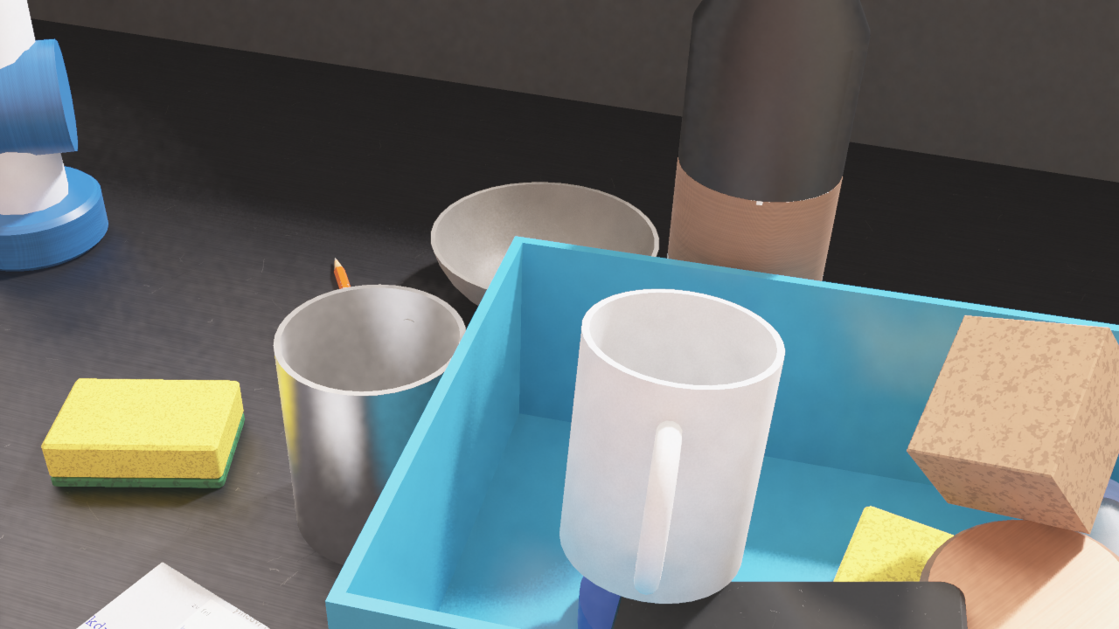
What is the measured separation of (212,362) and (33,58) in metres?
0.236

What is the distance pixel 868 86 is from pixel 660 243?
26.7cm

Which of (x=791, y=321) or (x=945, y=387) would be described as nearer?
(x=945, y=387)

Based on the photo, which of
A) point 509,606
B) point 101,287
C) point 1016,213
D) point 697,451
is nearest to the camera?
point 697,451

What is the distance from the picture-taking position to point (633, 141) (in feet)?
3.204

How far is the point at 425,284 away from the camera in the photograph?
2.557ft

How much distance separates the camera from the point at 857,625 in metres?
0.441

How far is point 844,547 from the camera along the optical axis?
58.3cm

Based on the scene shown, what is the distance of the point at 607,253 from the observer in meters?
0.591

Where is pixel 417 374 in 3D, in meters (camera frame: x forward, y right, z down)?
(0.600, -0.076, 0.032)

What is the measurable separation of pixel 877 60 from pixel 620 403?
24.62 inches

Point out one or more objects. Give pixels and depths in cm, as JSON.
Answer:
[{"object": "sponge", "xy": [145, 433], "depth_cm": 59.7}, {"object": "box", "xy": [1024, 420], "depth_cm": 45.1}]

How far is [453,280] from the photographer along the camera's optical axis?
0.715 metres

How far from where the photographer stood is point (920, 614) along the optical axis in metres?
0.438

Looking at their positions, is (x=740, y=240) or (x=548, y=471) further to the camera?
(x=548, y=471)

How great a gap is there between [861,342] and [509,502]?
0.203 m

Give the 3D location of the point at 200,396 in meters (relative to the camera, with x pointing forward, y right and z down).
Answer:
(0.625, -0.199, 0.045)

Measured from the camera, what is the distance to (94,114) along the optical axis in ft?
3.231
